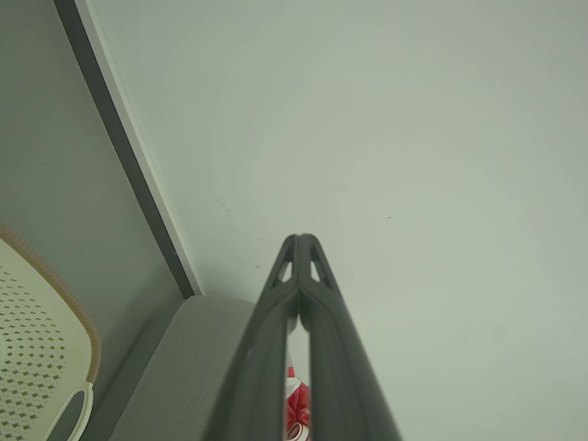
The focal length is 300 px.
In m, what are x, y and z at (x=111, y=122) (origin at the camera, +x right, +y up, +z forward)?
(-0.363, 0.196, 0.591)

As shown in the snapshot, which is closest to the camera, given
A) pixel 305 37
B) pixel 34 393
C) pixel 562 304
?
pixel 34 393

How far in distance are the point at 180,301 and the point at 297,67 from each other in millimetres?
663

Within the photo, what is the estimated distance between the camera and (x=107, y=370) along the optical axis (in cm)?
59.8

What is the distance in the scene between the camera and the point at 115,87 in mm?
557

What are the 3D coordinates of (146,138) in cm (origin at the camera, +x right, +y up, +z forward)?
(-30.0, 16.8, 60.5)

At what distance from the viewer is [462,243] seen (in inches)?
22.78

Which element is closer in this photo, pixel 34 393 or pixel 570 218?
pixel 34 393

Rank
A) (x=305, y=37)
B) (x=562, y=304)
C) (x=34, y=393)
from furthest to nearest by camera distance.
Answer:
(x=562, y=304) > (x=305, y=37) > (x=34, y=393)

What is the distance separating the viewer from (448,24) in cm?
43.1

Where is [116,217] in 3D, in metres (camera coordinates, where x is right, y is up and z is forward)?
(-0.397, 0.008, 0.656)

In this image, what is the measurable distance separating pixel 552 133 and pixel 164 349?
0.83 meters

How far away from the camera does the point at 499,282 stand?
607 mm

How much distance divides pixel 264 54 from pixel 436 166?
0.36 metres

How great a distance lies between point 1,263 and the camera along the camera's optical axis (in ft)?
1.01

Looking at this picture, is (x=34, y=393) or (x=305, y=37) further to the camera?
(x=305, y=37)

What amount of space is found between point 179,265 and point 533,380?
39.58 inches

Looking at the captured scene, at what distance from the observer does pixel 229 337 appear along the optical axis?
2.116 ft

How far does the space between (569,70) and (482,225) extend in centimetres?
27.0

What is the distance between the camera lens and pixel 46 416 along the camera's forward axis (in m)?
0.36

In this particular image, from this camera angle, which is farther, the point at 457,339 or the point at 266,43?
the point at 457,339

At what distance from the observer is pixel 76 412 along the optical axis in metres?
0.39

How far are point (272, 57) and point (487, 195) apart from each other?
454 mm
